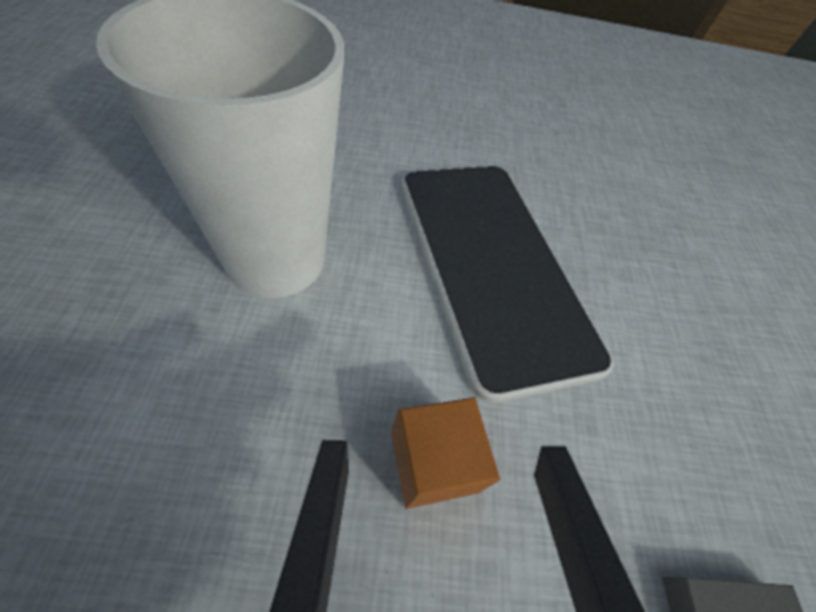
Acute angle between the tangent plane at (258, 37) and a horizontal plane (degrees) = 84
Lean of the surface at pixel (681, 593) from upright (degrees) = 1
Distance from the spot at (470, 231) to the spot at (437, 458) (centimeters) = 14
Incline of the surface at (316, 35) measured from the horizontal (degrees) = 84
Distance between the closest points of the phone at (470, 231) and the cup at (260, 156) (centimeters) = 5
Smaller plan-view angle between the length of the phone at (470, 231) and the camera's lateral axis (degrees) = 75
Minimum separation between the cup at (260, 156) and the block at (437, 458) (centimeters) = 8
